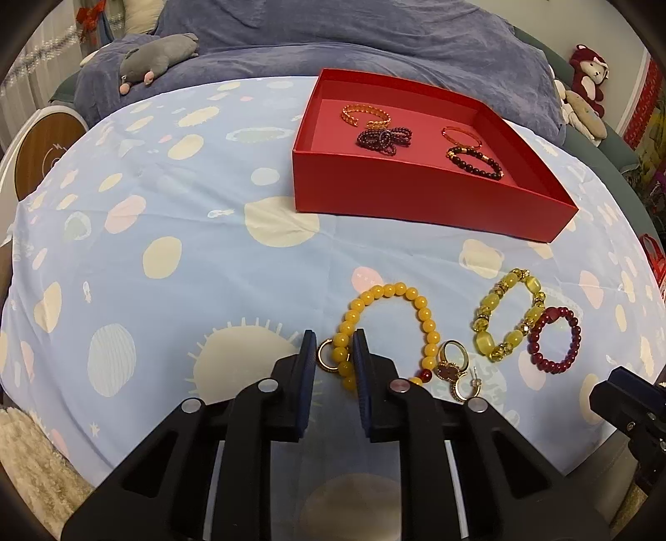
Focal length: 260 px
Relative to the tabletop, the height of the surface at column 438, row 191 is 3.3 cm.
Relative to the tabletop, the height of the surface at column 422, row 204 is 2.0 cm.
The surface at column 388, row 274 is 0.0 cm above the tabletop.
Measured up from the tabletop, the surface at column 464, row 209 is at 2.1 cm.
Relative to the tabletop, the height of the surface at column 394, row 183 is 3.4 cm.
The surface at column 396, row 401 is 4.5 cm above the tabletop.
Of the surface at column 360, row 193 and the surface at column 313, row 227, the surface at column 313, row 227 is lower.
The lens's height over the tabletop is 12.7 cm.
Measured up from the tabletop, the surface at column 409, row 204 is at 1.8 cm.
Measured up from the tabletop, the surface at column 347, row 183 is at 2.9 cm.
